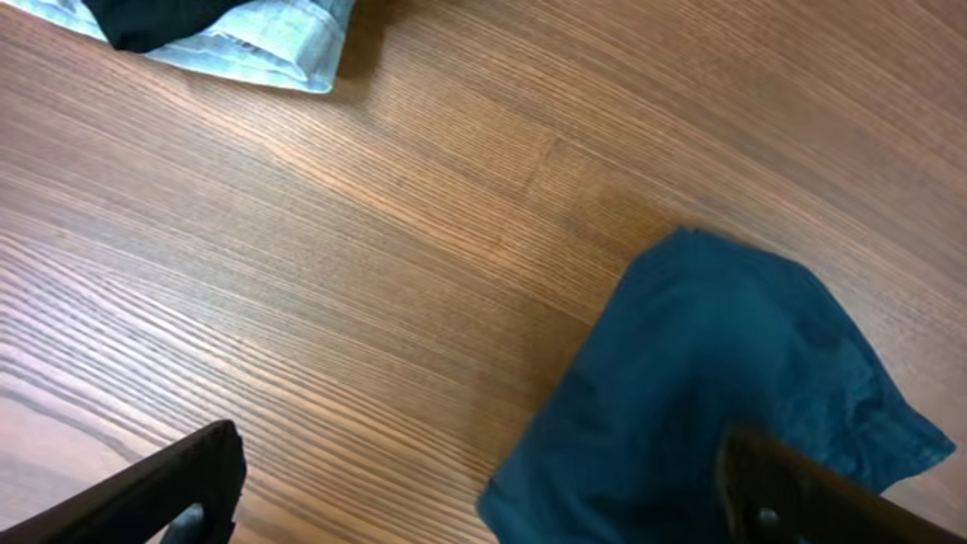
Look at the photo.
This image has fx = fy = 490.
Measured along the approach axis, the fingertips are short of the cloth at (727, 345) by 218 mm.
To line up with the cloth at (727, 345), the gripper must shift right.
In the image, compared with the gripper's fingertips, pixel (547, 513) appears lower.
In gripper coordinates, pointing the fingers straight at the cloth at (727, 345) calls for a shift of 172 mm right and 126 mm down.
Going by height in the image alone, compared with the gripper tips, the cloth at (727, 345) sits higher.
